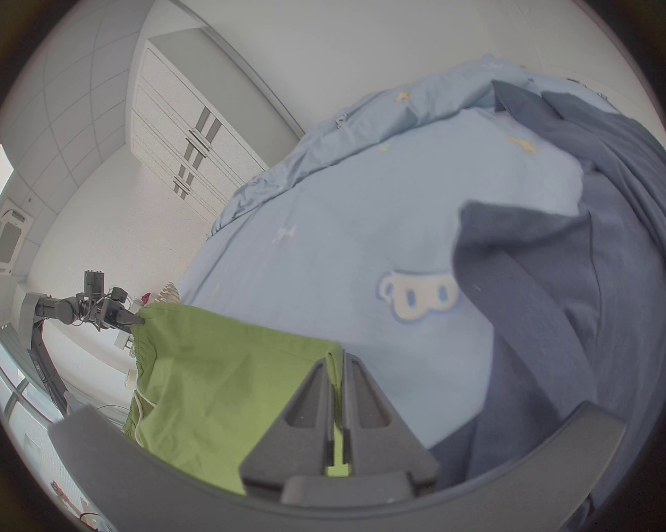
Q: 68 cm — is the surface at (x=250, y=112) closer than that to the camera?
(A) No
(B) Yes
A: A
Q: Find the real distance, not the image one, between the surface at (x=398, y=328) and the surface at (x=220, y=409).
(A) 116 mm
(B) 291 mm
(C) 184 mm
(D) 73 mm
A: C
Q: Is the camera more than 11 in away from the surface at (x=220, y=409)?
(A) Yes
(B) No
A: B
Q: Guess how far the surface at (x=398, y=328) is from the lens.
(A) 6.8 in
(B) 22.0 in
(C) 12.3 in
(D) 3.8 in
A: D
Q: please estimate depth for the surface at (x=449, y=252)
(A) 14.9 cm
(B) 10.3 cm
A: B
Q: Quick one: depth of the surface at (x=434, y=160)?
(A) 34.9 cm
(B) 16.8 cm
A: B
